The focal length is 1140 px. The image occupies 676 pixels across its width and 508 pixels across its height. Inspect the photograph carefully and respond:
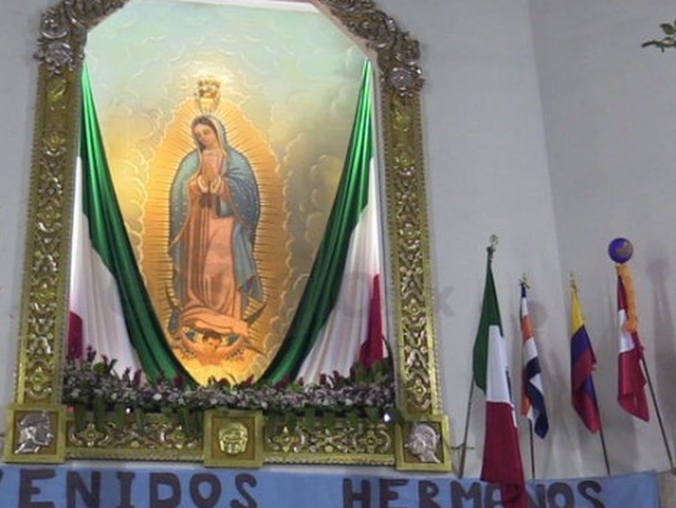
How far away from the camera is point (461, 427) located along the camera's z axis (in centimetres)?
923

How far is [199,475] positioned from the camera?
27.8ft

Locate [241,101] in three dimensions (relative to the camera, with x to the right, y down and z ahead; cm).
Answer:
(-93, -146, 1096)

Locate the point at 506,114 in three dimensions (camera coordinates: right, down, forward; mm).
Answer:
(1541, -1272, 10587)

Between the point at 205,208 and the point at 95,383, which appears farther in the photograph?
the point at 205,208

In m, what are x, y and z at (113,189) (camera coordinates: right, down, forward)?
(-2.00, -0.57, 10.09)

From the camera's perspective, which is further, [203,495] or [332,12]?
[332,12]

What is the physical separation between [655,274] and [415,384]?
212 centimetres

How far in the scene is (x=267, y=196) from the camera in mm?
10641

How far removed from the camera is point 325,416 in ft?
29.6

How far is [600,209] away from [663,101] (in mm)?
1029

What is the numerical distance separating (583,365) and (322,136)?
11.5 feet

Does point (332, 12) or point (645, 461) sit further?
point (332, 12)

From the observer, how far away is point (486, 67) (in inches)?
424

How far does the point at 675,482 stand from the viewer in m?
8.68

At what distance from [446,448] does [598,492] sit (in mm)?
1209

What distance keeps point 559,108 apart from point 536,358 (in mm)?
2625

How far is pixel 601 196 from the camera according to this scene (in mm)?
9894

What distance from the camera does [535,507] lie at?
8826 mm

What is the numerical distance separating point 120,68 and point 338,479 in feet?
14.8

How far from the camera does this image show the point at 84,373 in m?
8.77
